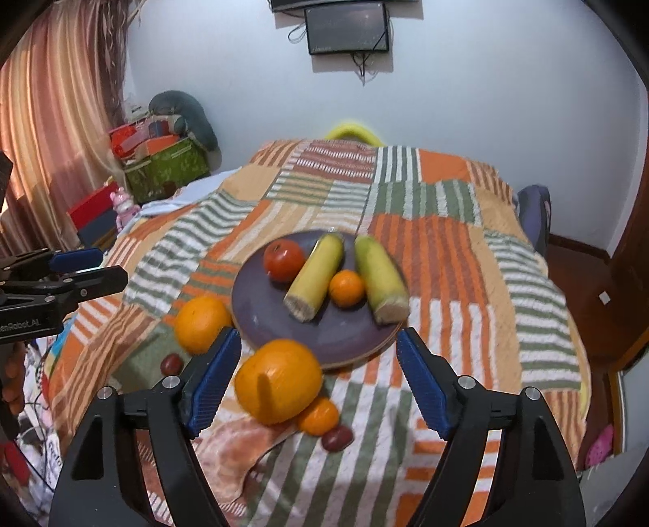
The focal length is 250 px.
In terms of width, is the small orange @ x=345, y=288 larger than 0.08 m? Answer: No.
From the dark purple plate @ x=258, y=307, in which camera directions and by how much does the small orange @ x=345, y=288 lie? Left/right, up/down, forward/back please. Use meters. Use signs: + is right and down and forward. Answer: (0.092, -0.022, -0.016)
